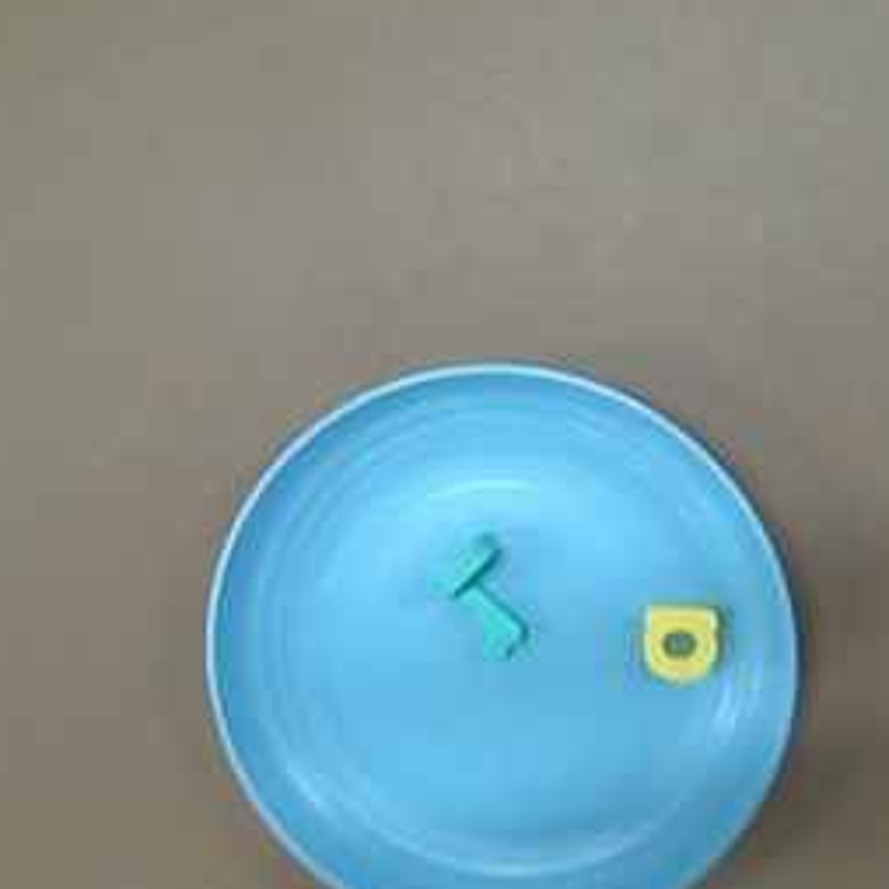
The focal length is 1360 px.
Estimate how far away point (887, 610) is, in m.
0.456
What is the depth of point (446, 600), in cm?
47.1
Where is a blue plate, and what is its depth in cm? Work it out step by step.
Pixel: (449, 726)
Edges: (208, 654), (796, 654)
Apparent span = 796 - 208 = 588 px
Actual span: about 19.8 cm
Depth = focal length * actual span / apparent span = 1360 * 19.8 / 588 = 45.8 cm
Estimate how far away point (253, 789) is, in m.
0.469
